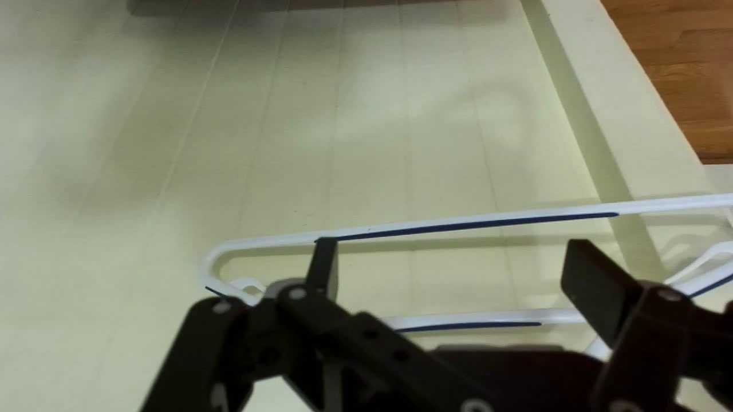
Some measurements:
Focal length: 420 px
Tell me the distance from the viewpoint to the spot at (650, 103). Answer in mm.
The depth is 404 millimeters.
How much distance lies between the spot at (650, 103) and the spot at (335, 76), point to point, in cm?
About 34.5 centimeters apart.
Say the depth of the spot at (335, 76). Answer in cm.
Around 53.3 centimeters.
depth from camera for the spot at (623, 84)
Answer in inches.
About 16.7 inches from the camera.
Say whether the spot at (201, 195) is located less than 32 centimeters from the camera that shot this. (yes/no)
no
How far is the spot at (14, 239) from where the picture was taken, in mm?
It's about 408 millimeters away.
